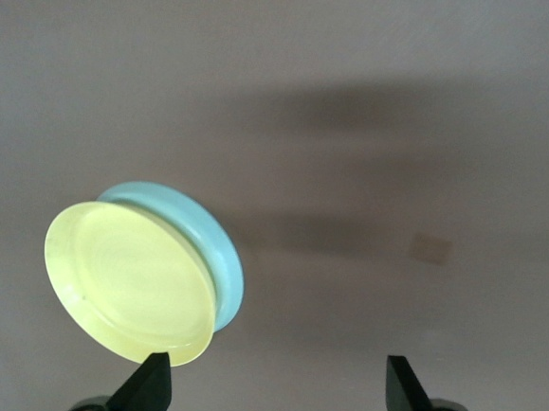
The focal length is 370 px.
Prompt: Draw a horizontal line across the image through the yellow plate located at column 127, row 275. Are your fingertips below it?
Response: yes

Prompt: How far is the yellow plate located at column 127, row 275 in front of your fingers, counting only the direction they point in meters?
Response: 0.19

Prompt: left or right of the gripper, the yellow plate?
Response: left

